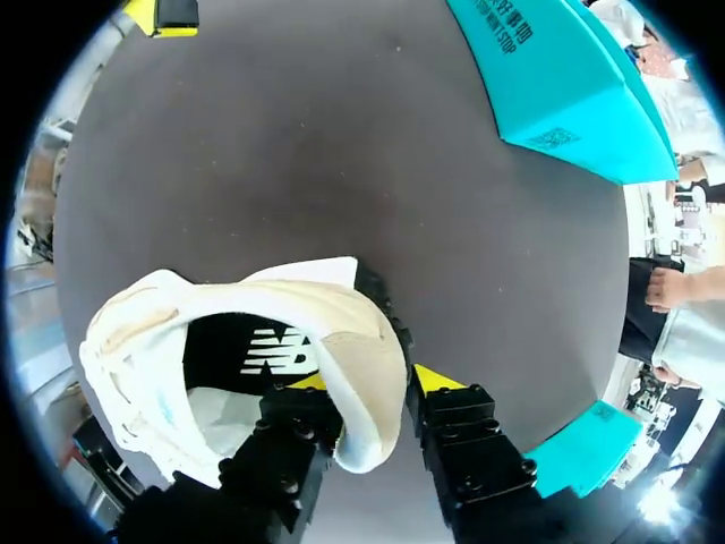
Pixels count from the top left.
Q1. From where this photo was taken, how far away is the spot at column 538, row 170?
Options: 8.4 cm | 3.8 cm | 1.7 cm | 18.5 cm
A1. 18.5 cm

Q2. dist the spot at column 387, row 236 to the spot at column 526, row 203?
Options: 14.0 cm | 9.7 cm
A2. 14.0 cm

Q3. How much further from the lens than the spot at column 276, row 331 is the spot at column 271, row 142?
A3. 2.2 cm

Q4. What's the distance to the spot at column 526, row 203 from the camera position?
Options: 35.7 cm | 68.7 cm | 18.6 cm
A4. 18.6 cm

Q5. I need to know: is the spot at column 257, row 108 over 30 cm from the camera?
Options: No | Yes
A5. No

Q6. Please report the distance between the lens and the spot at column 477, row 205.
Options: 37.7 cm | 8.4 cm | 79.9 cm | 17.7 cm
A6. 17.7 cm

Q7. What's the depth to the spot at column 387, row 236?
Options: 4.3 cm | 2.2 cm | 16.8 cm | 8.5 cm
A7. 16.8 cm

